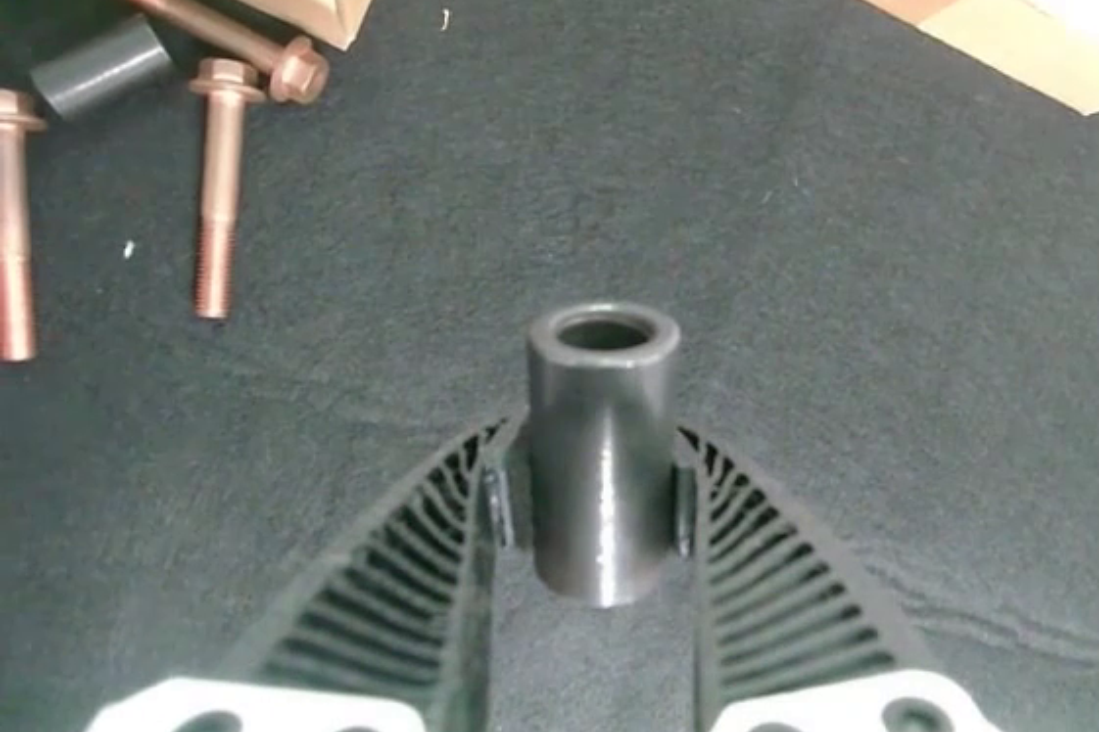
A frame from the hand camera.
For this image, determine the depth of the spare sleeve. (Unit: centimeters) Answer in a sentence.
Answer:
Seen from the camera, the spare sleeve lies at a depth of 24.4 centimeters.
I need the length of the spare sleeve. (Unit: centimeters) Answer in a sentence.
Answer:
Measured end to end, the spare sleeve is approximately 3.4 centimeters.
